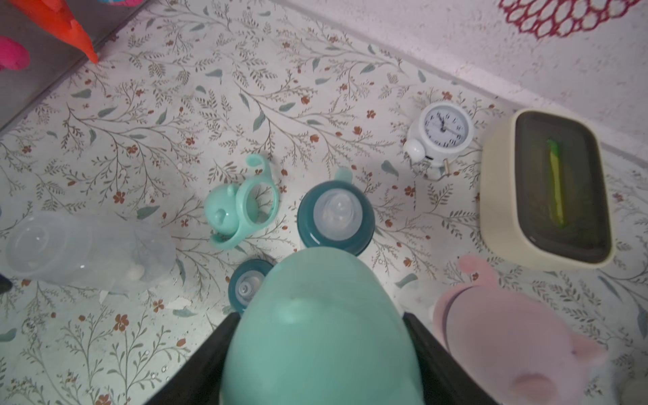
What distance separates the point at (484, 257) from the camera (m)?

Approximately 0.326 meters.

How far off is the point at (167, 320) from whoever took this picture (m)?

Approximately 0.293 meters.

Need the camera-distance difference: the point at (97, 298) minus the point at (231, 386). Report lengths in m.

Approximately 0.233 meters.

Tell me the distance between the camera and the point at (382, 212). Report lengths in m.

Approximately 0.343 meters.

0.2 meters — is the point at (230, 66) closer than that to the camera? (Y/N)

N.

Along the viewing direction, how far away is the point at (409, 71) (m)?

Approximately 0.432 meters.

